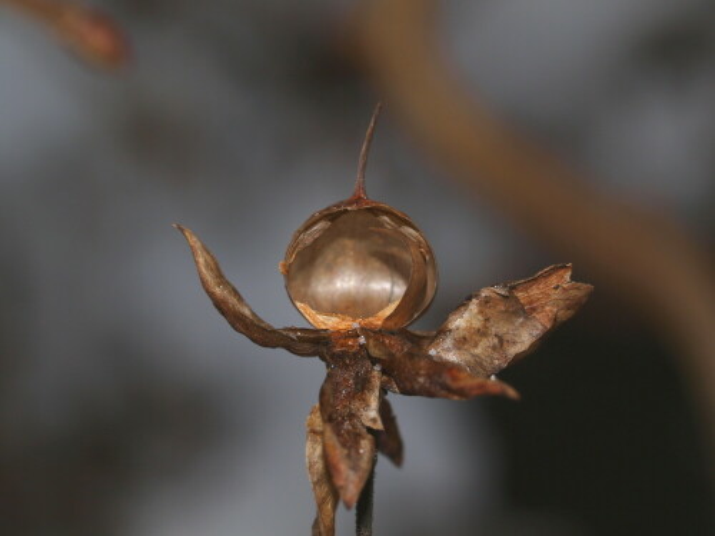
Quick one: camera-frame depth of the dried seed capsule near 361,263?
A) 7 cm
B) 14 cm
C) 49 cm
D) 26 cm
A) 7 cm
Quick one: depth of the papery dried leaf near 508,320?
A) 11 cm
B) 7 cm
B) 7 cm
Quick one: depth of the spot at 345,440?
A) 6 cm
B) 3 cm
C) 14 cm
A) 6 cm
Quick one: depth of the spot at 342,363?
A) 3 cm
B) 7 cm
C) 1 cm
B) 7 cm
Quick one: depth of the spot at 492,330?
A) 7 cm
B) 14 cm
A) 7 cm
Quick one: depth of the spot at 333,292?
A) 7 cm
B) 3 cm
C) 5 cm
A) 7 cm
